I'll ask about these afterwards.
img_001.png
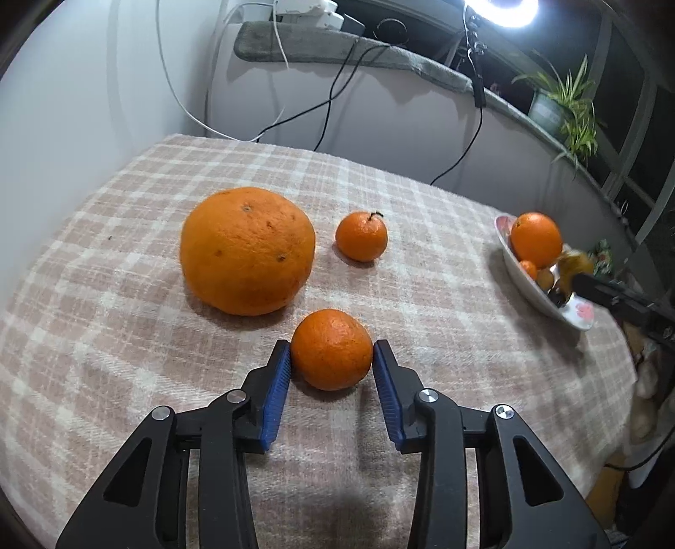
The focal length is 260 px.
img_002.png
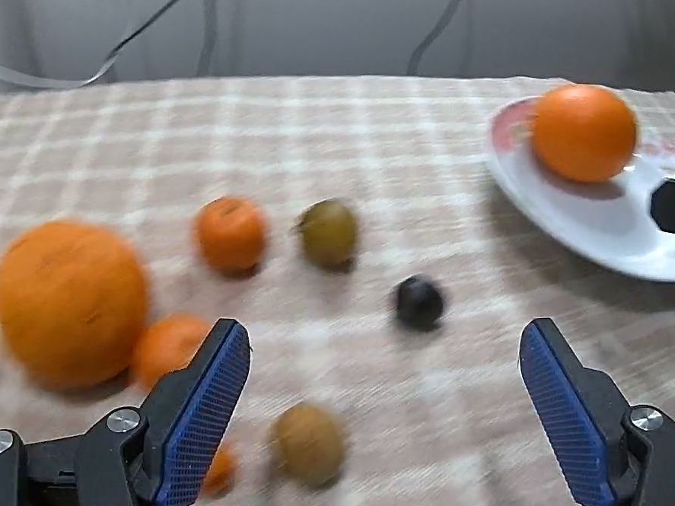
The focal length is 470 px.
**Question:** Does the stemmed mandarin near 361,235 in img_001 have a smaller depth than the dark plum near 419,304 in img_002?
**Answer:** Yes

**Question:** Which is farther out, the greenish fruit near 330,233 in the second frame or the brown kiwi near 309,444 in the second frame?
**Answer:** The greenish fruit

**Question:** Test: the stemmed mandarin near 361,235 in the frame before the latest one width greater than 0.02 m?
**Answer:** Yes

